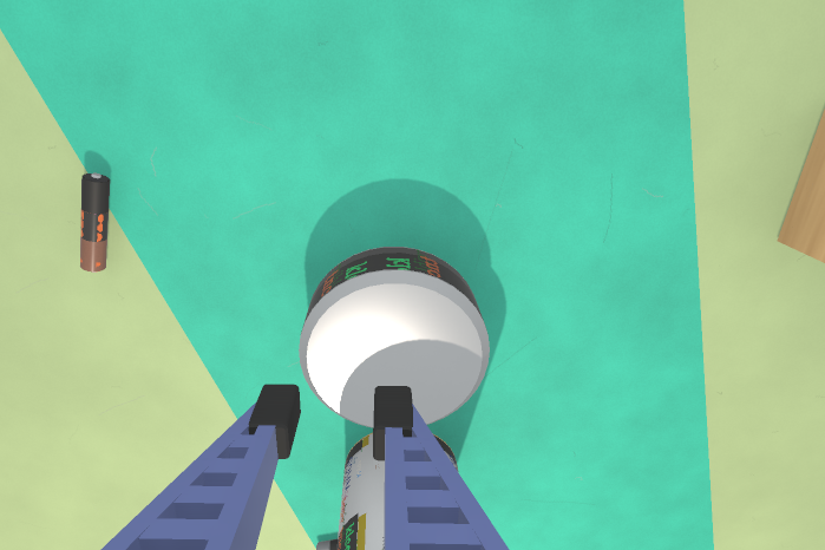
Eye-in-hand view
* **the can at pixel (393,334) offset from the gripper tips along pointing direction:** 86 millimetres
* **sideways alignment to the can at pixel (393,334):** 15 millimetres to the right
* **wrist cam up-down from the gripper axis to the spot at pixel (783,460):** 136 millimetres down
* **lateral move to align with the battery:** 116 millimetres to the left
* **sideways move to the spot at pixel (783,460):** 247 millimetres to the right
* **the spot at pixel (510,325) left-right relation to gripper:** right
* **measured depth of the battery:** 206 millimetres
